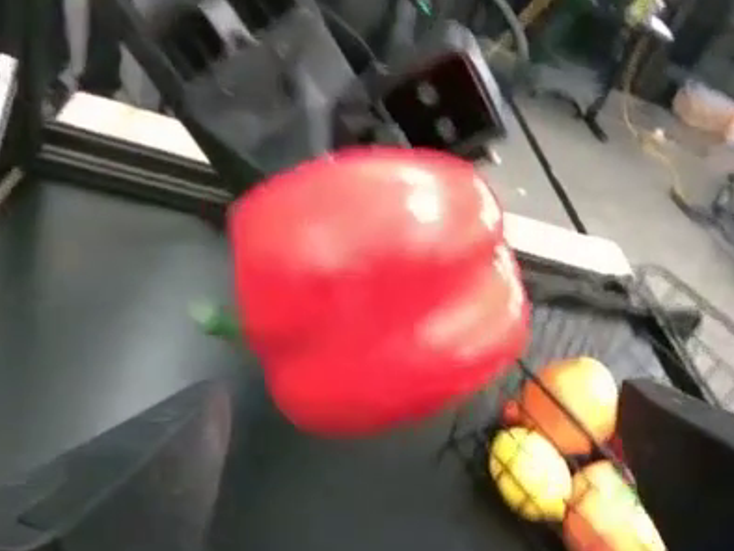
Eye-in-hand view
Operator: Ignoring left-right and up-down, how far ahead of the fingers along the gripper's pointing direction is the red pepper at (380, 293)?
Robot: Still 4.2cm.
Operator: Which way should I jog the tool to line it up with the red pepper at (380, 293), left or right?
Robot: Pretty sure it's left.
